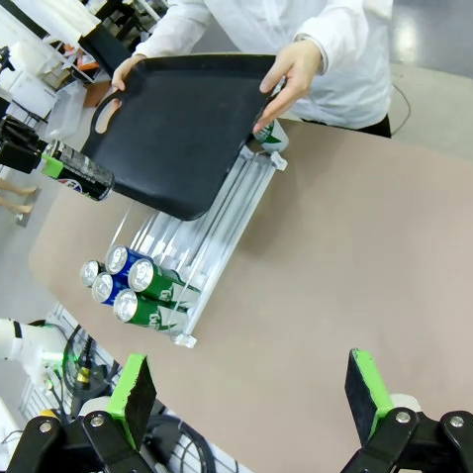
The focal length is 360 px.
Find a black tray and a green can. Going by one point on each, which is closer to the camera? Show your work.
Black tray: pixel (176, 134), depth: about 57.7 cm
Green can: pixel (133, 309), depth: about 51.6 cm
Compare the depths: 51.6 < 57.7
Closer to the camera: green can
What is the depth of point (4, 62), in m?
0.32
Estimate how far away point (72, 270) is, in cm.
84.3
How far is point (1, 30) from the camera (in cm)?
273.4
